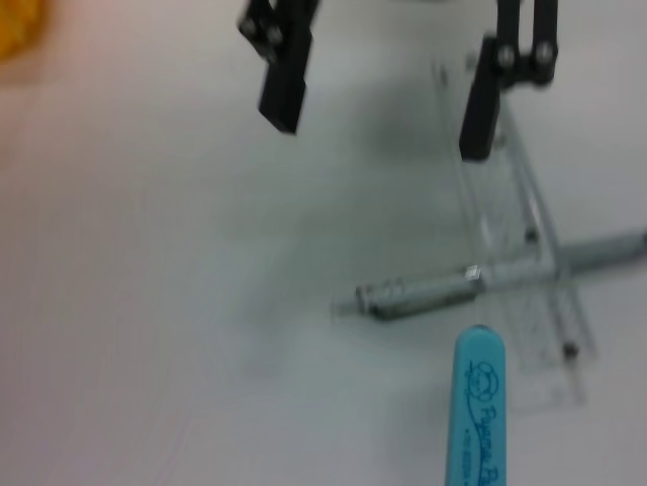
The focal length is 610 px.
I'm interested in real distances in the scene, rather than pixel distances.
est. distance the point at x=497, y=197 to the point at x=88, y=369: 19.6 cm
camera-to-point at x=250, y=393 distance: 25.5 cm
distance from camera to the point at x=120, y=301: 27.3 cm
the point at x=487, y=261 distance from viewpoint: 27.2 cm
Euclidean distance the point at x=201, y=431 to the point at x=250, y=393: 2.4 cm
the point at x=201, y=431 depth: 24.9 cm
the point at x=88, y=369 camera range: 26.1 cm
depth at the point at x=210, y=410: 25.2 cm
